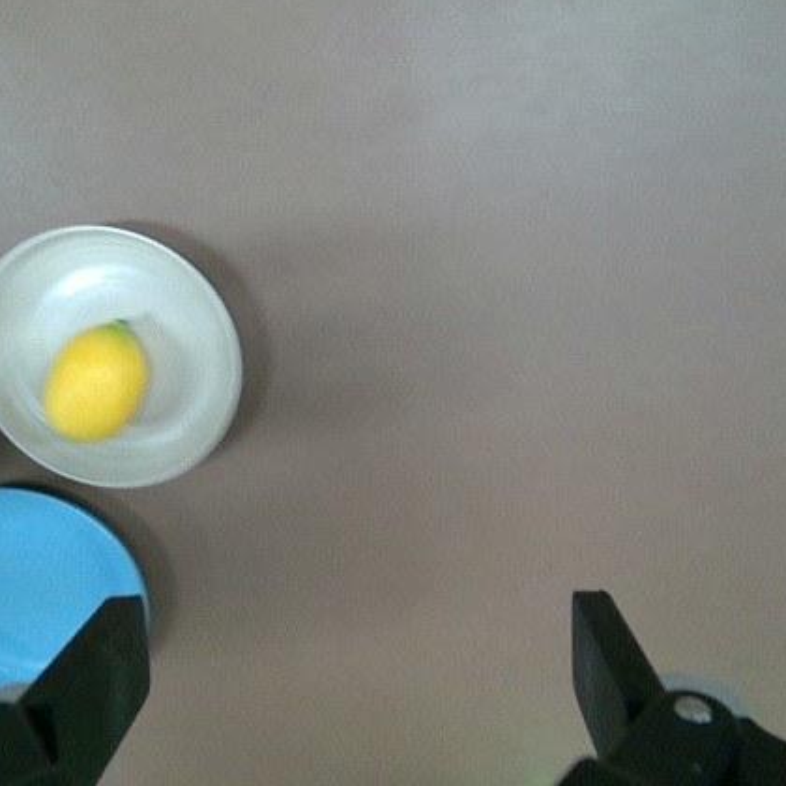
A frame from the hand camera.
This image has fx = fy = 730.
Q: Which side of the photo is the lemon on, left or right?
A: left
Q: The lemon gets reached by a sideways scan starting at the image centre if the scan goes which way, left or right?
A: left
